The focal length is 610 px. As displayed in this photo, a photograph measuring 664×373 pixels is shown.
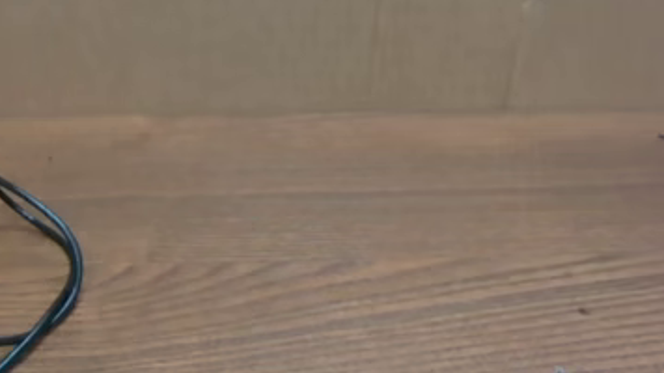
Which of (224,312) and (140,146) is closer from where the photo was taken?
(224,312)

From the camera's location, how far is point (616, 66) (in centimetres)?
66.6

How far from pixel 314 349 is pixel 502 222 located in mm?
201

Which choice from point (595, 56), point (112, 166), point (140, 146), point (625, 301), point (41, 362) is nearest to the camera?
point (41, 362)

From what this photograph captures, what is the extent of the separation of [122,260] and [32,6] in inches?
11.67

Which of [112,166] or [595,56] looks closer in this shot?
[112,166]

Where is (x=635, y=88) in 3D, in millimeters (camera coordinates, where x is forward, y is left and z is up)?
(683, -315, 103)

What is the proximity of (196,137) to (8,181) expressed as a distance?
17.1 cm

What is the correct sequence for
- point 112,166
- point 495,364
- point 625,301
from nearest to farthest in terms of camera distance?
point 495,364
point 625,301
point 112,166

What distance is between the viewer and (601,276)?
419 millimetres

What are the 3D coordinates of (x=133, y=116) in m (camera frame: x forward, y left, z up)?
(0.593, 0.201, 0.071)

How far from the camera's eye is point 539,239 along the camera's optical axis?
1.490ft

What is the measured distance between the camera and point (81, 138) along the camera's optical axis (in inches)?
21.39

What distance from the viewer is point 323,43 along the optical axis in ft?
1.974

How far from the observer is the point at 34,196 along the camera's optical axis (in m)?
0.450

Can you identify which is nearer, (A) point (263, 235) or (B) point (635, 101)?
(A) point (263, 235)

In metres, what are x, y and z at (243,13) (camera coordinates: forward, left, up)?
(0.574, 0.086, 0.164)

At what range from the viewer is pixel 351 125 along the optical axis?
1.980 feet

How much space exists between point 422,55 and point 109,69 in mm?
312

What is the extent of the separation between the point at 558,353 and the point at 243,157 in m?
0.296

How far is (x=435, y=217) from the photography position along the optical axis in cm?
46.8

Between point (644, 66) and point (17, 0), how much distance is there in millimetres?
629

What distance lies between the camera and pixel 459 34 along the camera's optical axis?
0.621 m
